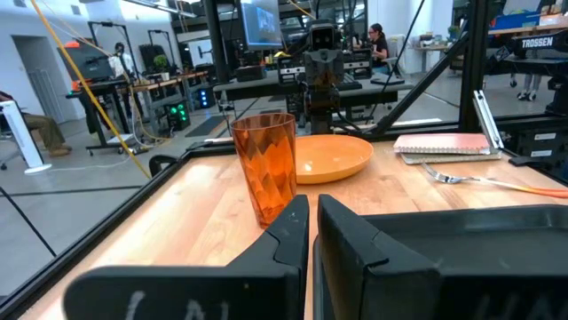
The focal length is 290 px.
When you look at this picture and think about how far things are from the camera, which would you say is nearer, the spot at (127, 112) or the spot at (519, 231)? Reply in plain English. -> The spot at (519, 231) is closer.
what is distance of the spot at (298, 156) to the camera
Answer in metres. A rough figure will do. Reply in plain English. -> It's about 0.7 meters away.
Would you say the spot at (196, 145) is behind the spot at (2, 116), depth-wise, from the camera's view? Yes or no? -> no
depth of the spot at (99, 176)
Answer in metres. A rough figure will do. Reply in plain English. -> The spot at (99, 176) sits about 3.3 meters away.
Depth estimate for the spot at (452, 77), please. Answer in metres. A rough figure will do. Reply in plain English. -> Its depth is about 5.7 meters.
